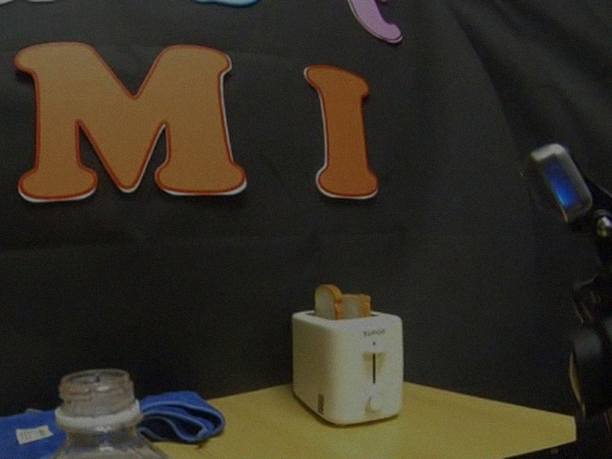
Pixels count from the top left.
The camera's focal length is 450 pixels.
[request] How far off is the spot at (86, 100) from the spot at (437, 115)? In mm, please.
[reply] 792mm.
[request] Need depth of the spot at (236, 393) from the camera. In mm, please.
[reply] 731mm.
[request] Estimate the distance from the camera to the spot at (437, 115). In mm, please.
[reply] 1039mm.
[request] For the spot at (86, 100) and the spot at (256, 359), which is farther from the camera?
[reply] The spot at (256, 359).
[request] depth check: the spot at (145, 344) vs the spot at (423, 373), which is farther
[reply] The spot at (423, 373).
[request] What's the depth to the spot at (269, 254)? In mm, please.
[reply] 759mm.
